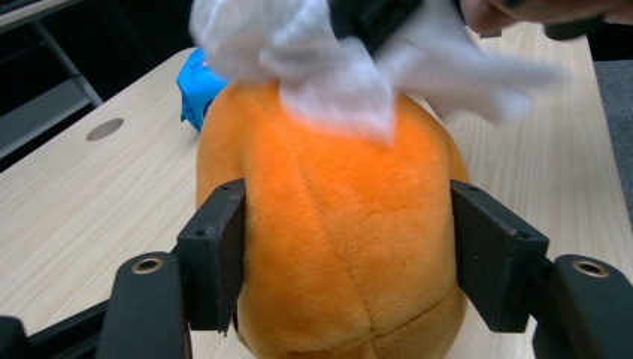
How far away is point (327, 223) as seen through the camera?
75 mm

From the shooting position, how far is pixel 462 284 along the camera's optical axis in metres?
0.08

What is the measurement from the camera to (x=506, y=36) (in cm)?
34.7

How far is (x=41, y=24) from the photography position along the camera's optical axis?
149.3cm

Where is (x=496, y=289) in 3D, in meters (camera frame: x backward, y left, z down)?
(-0.070, -0.039, 0.024)

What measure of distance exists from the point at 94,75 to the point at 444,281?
7.086ft

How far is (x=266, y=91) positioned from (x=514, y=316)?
0.09 meters

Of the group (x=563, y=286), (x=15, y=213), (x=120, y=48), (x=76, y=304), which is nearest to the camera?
(x=563, y=286)

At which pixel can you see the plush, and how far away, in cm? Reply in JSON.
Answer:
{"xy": [339, 225], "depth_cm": 7.5}

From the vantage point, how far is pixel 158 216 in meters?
0.27

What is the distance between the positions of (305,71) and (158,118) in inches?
14.07

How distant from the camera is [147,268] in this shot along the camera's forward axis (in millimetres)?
63

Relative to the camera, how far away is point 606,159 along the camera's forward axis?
204 mm

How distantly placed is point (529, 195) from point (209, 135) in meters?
0.19

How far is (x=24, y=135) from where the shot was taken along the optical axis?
160.3 centimetres

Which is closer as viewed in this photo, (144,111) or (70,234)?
(70,234)

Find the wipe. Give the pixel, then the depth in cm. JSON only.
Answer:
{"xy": [336, 68], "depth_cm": 10.2}

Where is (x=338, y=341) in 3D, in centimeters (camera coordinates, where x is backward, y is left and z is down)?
(-7.2, -0.5, 3.6)

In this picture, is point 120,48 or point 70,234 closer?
point 70,234
